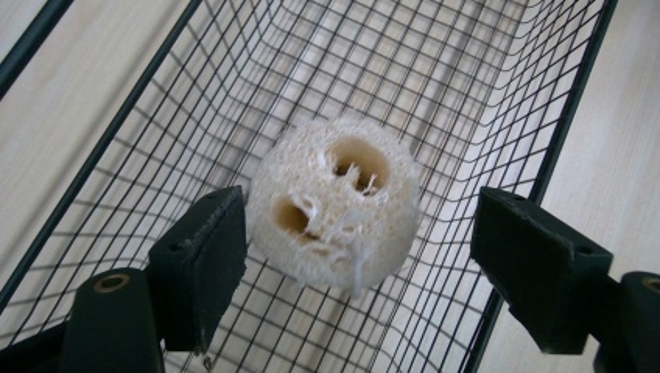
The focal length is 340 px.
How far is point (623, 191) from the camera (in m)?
0.208
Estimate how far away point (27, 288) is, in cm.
17.6
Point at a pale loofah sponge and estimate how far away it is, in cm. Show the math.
Pixel: (333, 212)
Edges: (318, 283), (353, 115)
Span in pixels = √((353 - 318)² + (283 - 115)²) = 172 px
True span ≈ 5.9 cm
Depth = focal length × true span / span in pixels = 340 × 5.9 / 172 = 11.7 cm
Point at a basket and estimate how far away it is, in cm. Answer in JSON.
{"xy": [464, 72], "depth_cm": 21.3}
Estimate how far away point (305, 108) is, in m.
0.202
